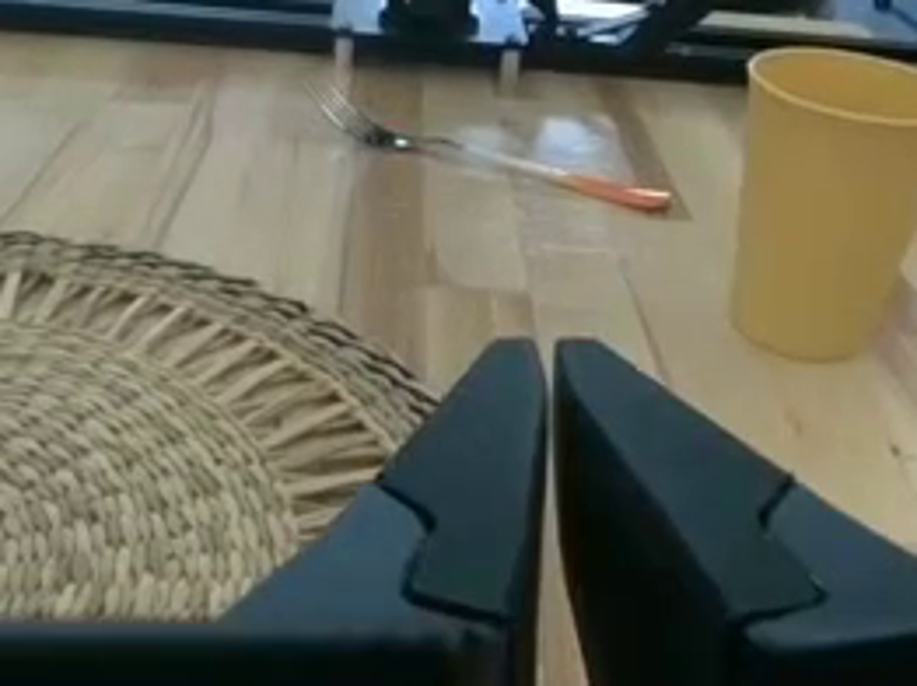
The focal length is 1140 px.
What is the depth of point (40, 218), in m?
0.501
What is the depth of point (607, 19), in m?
0.804
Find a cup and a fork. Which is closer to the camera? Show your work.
Cup: at (855, 120), depth: about 39.0 cm
Fork: at (645, 201), depth: about 57.1 cm
Depths: 39.0 < 57.1
Closer: cup
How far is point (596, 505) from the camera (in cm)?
8.6
